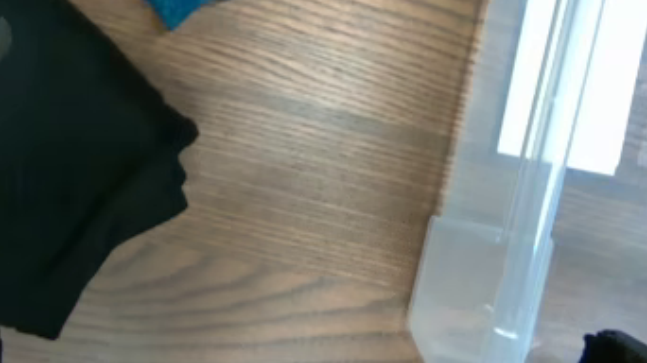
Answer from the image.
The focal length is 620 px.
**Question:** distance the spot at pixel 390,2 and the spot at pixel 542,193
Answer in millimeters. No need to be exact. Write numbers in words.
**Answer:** One hundred fifty-five millimetres.

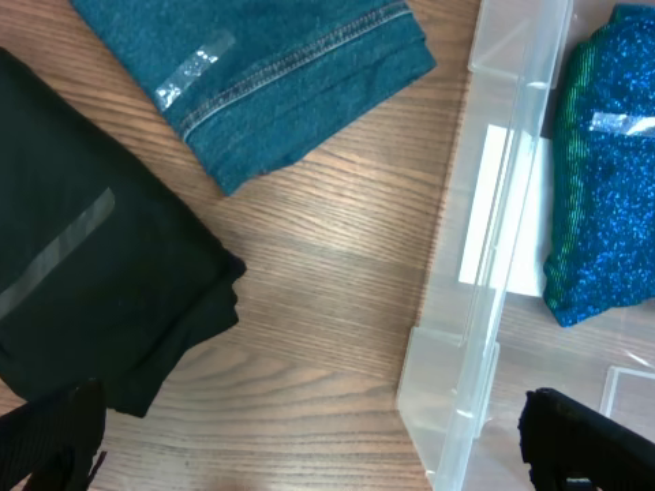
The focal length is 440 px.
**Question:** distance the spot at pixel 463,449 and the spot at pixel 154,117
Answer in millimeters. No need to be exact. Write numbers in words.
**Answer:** Two hundred eighty-nine millimetres.

